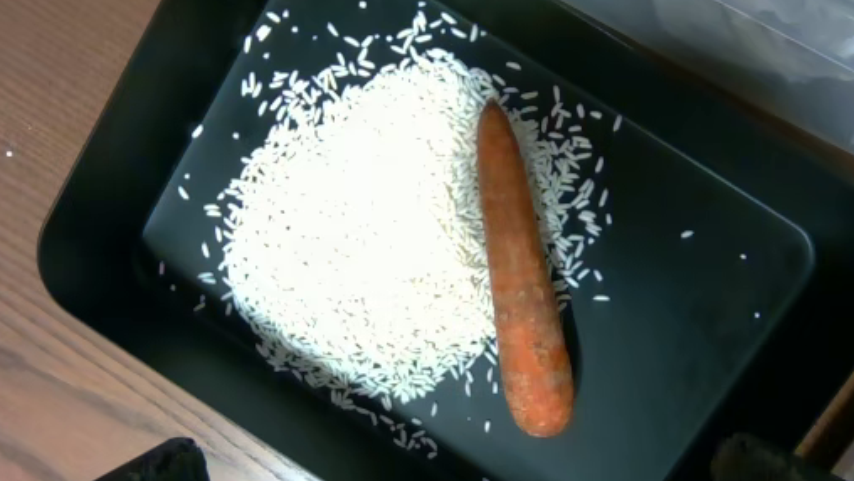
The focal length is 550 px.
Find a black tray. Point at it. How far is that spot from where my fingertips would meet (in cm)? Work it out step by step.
Where the fingertips would meet: at (450, 465), depth ≈ 9.5 cm
Black tray: at (723, 345), depth ≈ 22.2 cm
Ahead = object depth − fingertip depth = 22.2 − 9.5 = 12.7 cm
Right of the fingertips ≈ 11.0 cm
Down from the fingertips ≈ -0.4 cm
Total distance = √(ahead² + right² + down²) = √(12.7² + 11.0² + (-0.4)²) = 16.8 cm
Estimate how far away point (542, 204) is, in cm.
22.2
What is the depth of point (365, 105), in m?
0.226
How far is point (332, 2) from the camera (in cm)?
22.4
